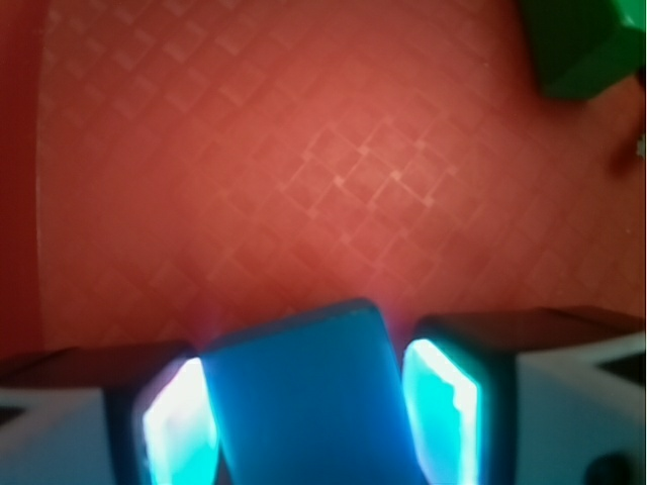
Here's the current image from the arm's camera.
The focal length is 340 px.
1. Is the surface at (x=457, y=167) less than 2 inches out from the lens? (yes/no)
No.
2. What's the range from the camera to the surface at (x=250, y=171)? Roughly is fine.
Approx. 9 centimetres.
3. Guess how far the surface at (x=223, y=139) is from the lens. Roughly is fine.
Approx. 9 centimetres.
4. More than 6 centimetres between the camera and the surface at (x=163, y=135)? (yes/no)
Yes.
